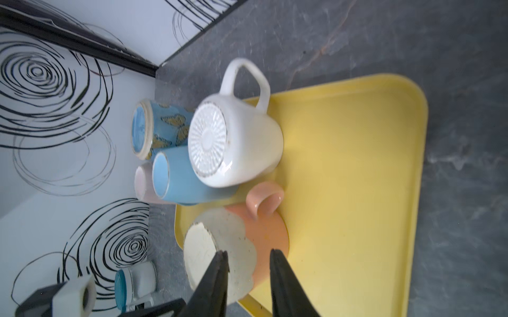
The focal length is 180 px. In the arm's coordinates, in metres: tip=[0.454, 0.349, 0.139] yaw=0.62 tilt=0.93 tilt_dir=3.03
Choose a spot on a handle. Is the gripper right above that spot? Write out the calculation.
Handle: at (267, 193)
Spot straight below the gripper: (330, 219)
Offset right in the picture ≈ -0.051 m
Offset up in the picture ≈ 0.024 m
Picture right, in the arm's axes = (cos(yaw), sin(yaw)) = (cos(0.62), sin(0.62)) = (0.814, 0.581)
Picture up, in the arm's axes = (-sin(yaw), cos(yaw)) = (-0.581, 0.814)
Move = offset right × picture right + offset up × picture up = -0.051 × (0.814, 0.581) + 0.024 × (-0.581, 0.814) = (-0.055, -0.010) m
Target = tip + move = (0.454, 0.349) + (-0.055, -0.010) = (0.399, 0.339) m
Distance to move = √((-0.055)² + (-0.010)²) = 0.056 m
Lined up (within 0.02 m)? 0.056 ≥ 0.02, so no
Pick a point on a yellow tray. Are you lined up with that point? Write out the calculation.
Yellow tray: at (348, 171)
Spot straight below the gripper: (330, 219)
Offset right in the picture ≈ 0.019 m
Offset up in the picture ≈ 0.045 m
Picture right, in the arm's axes = (cos(yaw), sin(yaw)) = (cos(0.62), sin(0.62)) = (0.814, 0.581)
Picture up, in the arm's axes = (-sin(yaw), cos(yaw)) = (-0.581, 0.814)
Move = offset right × picture right + offset up × picture up = 0.019 × (0.814, 0.581) + 0.045 × (-0.581, 0.814) = (-0.011, 0.048) m
Target = tip + move = (0.454, 0.349) + (-0.011, 0.048) = (0.443, 0.397) m
Distance to move = √((-0.011)² + 0.048²) = 0.049 m
Lined up (within 0.02 m)? 0.049 ≥ 0.02, so no
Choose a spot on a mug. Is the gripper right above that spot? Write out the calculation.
Mug: at (235, 136)
Spot straight below the gripper: (330, 219)
Offset right in the picture ≈ -0.047 m
Offset up in the picture ≈ 0.074 m
Picture right, in the arm's axes = (cos(yaw), sin(yaw)) = (cos(0.62), sin(0.62)) = (0.814, 0.581)
Picture up, in the arm's axes = (-sin(yaw), cos(yaw)) = (-0.581, 0.814)
Move = offset right × picture right + offset up × picture up = -0.047 × (0.814, 0.581) + 0.074 × (-0.581, 0.814) = (-0.081, 0.033) m
Target = tip + move = (0.454, 0.349) + (-0.081, 0.033) = (0.373, 0.382) m
Distance to move = √((-0.081)² + 0.033²) = 0.087 m
Lined up (within 0.02 m)? 0.087 ≥ 0.02, so no
